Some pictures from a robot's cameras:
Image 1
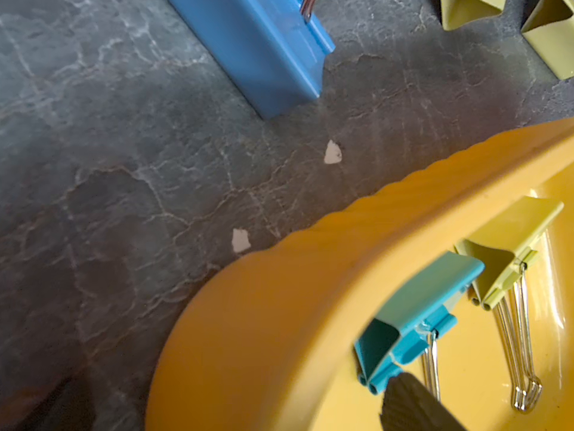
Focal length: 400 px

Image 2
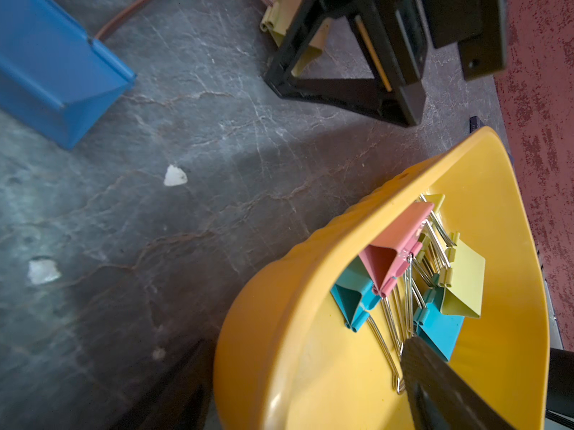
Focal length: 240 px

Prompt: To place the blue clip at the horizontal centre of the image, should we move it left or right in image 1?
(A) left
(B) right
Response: (A) left

